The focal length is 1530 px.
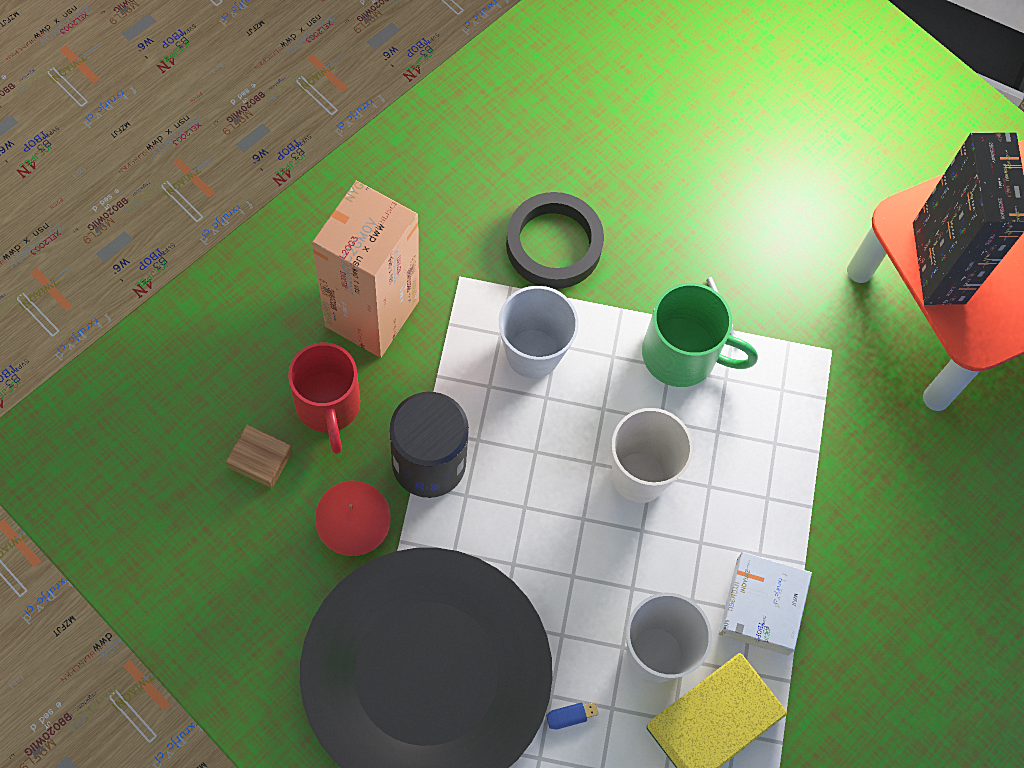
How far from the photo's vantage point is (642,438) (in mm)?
1517

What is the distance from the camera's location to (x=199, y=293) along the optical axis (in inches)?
62.66

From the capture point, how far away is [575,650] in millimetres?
1476

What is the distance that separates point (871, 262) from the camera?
1.589 metres

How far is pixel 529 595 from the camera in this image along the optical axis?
1493mm

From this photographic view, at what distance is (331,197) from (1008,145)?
693mm

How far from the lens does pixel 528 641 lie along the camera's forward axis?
146.3cm

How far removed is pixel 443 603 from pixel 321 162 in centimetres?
50.2

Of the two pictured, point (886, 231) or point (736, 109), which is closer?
point (886, 231)

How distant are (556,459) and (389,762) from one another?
0.341 meters

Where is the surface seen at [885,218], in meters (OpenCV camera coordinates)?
(0.369, -0.164, 1.516)

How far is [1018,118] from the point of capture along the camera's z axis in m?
1.719

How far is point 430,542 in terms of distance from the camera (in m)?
1.507

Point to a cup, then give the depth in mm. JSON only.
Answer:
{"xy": [667, 637], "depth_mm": 1481}

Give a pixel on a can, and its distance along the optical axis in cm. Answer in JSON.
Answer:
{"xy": [429, 444], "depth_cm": 142.8}

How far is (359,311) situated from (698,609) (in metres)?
0.431

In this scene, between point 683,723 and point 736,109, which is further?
point 736,109

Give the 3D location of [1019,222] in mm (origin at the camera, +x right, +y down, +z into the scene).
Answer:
(438, -139, 1323)
